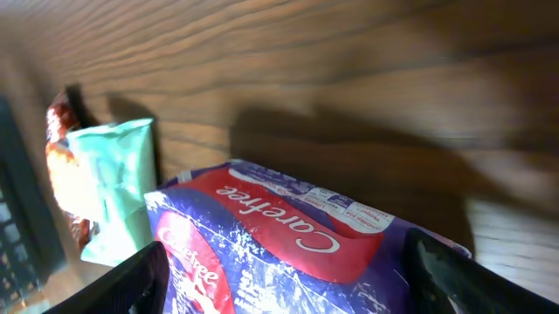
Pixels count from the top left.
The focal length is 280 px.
<question>Along the gripper's forward direction, how far do the fingertips have left to the teal packet, in m? Just the number.</question>
<answer>0.111</answer>
<question>Lateral offset direction of the teal packet relative to the TCP: left or right?</question>
<answer>left</answer>
